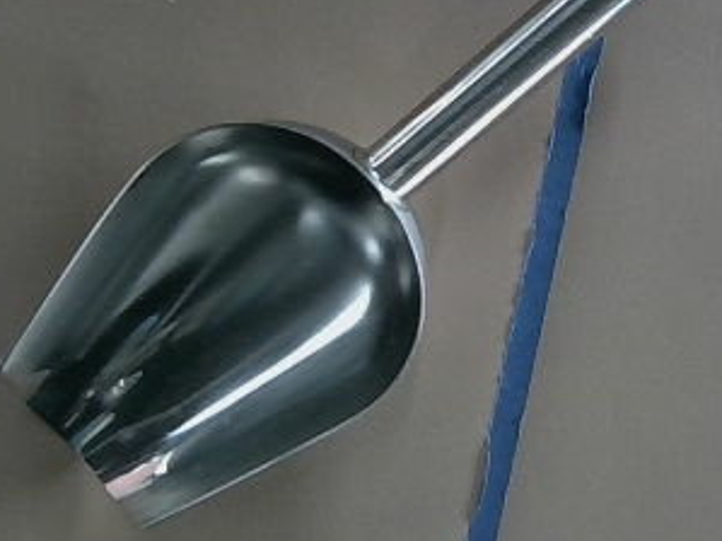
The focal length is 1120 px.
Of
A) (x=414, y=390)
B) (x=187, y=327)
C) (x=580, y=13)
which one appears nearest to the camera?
(x=580, y=13)

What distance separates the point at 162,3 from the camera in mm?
360

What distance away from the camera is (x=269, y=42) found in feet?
1.172

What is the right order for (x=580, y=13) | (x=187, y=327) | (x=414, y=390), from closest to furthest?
1. (x=580, y=13)
2. (x=187, y=327)
3. (x=414, y=390)

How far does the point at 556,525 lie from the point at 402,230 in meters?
0.123

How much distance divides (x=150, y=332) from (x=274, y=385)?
0.041 m

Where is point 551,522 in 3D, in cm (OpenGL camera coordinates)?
(6.3, -8.4, -37.1)

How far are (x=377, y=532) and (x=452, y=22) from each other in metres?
0.170

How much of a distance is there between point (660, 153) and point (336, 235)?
0.107 meters

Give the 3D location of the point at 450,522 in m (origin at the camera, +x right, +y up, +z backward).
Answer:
(0.030, -0.084, -0.375)

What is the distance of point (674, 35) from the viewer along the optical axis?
340 mm

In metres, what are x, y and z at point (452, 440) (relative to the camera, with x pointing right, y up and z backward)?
(0.030, -0.056, -0.370)

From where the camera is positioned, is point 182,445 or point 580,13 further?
point 182,445

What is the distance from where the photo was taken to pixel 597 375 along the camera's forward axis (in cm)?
36.1

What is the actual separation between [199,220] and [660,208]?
0.144m

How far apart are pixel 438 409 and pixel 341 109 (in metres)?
0.103

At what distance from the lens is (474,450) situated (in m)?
0.370

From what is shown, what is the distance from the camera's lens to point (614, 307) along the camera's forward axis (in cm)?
35.7

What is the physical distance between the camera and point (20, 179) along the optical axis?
37.4cm

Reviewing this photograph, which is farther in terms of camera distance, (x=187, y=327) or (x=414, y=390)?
(x=414, y=390)

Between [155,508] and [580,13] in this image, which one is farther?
[155,508]

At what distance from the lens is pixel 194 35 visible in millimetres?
360

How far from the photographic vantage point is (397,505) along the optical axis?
376mm
